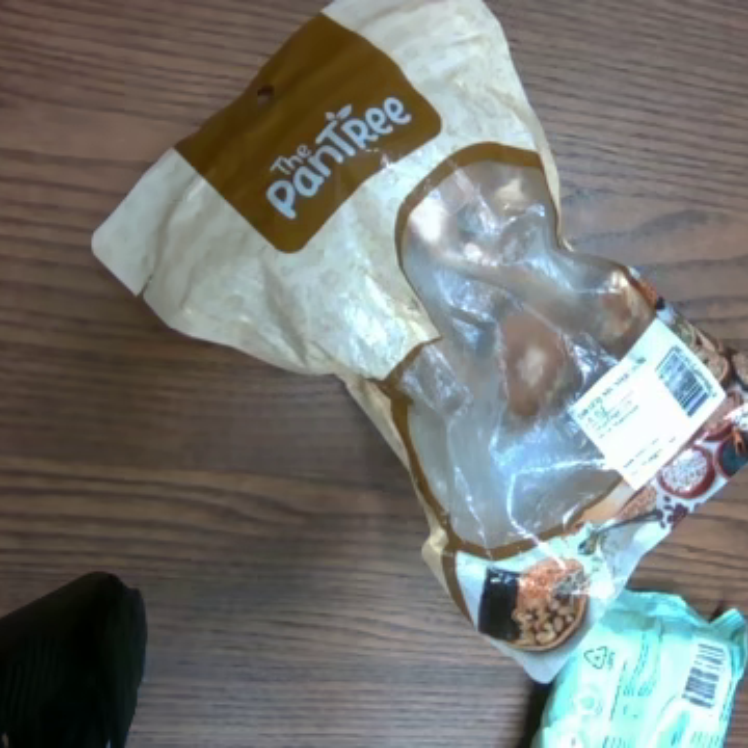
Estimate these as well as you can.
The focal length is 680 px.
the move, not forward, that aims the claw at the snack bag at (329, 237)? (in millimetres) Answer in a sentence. Shift it 38 millimetres left and 21 millimetres up.
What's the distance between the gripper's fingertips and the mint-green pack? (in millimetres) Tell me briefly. About 197 millimetres.
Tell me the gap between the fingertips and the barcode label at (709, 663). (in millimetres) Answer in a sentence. That's about 211 millimetres.
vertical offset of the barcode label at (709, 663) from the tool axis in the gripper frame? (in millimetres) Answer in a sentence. The gripper should go 146 millimetres down.
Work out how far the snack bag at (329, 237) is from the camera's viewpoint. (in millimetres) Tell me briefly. Depth: 200 millimetres.
